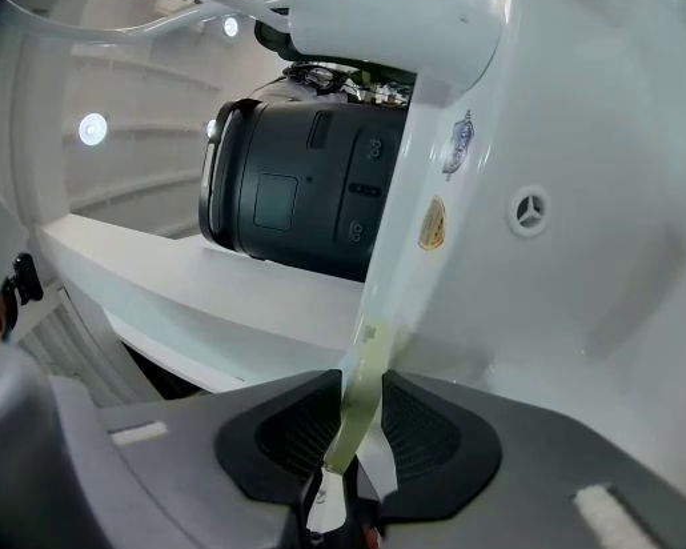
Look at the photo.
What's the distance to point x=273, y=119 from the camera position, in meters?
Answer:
It's 0.495 m away.
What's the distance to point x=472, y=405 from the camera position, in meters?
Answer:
It's 0.057 m away.
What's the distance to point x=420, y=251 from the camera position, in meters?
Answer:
It's 0.139 m away.
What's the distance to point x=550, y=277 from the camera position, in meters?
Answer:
It's 0.075 m away.
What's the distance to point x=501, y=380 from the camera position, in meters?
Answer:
It's 0.102 m away.
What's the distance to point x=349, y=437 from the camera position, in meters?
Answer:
It's 0.105 m away.
